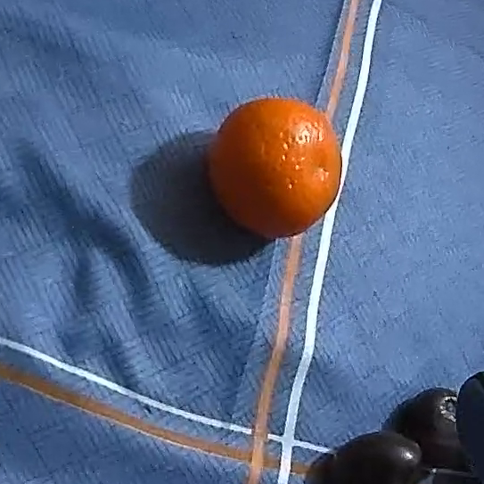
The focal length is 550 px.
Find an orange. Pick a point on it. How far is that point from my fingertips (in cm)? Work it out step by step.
Where the fingertips would meet: at (222, 351), depth ≈ 13.1 cm
Orange: at (276, 168), depth ≈ 13.9 cm
Ahead = object depth − fingertip depth = 13.9 − 13.1 = 0.8 cm
Right of the fingertips ≈ 1.4 cm
Down from the fingertips ≈ -4.5 cm
Total distance = √(ahead² + right² + down²) = √(0.8² + 1.4² + (-4.5)²) = 4.8 cm
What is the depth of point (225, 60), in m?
0.176
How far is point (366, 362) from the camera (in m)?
0.165
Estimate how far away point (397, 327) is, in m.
0.173
